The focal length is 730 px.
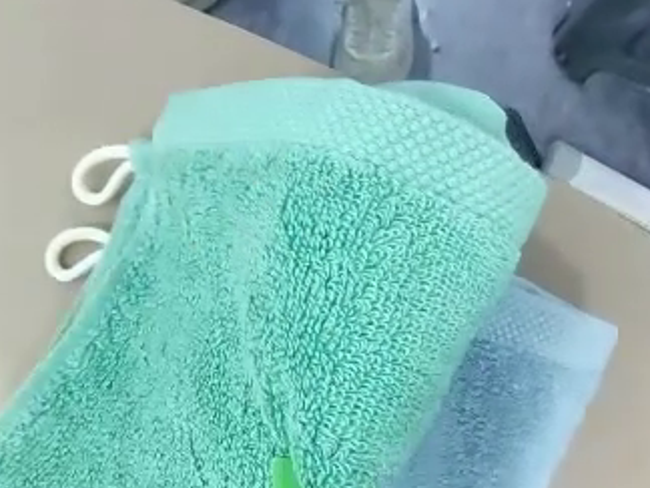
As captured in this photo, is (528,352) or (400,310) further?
(528,352)

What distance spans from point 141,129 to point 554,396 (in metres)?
0.19

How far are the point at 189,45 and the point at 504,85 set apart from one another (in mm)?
956

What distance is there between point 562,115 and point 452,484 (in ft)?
3.36

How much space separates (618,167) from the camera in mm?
1144

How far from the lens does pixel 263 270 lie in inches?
5.93

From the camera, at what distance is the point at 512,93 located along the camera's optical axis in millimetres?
1165

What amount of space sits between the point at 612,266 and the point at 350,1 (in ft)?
2.95

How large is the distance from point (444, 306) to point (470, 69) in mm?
1093

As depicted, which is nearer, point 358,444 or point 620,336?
point 358,444

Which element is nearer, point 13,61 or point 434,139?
point 434,139

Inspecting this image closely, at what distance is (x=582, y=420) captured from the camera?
27.2 centimetres

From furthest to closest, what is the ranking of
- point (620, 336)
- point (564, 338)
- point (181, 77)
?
point (181, 77) → point (620, 336) → point (564, 338)

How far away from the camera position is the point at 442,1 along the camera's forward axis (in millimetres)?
1184

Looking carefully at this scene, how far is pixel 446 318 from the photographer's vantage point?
0.475 ft

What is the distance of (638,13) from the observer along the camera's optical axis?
0.89 meters

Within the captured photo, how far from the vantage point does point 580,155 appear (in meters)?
1.11

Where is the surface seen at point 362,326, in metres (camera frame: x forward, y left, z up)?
(0.143, -0.007, -0.016)

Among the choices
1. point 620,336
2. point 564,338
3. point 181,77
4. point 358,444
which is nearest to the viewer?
point 358,444

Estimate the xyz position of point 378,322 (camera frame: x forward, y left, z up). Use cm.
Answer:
(14.2, -1.0, -1.5)

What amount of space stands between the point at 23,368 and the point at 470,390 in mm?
185

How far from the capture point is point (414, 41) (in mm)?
1160

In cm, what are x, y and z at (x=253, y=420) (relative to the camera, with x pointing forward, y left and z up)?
(15.1, 1.5, -3.7)
